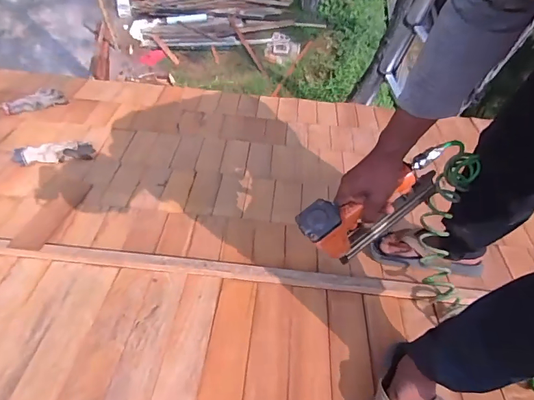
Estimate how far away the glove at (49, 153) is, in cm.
118.8
